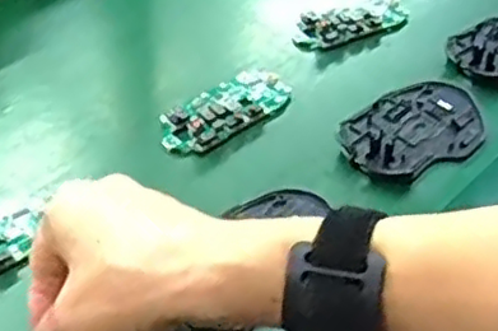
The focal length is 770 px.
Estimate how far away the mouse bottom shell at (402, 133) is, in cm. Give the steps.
Endpoints: (347, 160), (477, 106)
Actual span ≈ 9.5 cm
Span in the image = √((477 - 347)² + (160 - 106)²) = 141 px
Depth = focal length × actual span / span in the image = 770 × 9.5 / 141 = 51.9 cm
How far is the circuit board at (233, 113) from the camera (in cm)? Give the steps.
Endpoints: (163, 147), (283, 82)
Actual span ≈ 9.2 cm
Span in the image = √((283 - 163)² + (147 - 82)²) = 136 px
Depth = focal length × actual span / span in the image = 770 × 9.2 / 136 = 52.1 cm
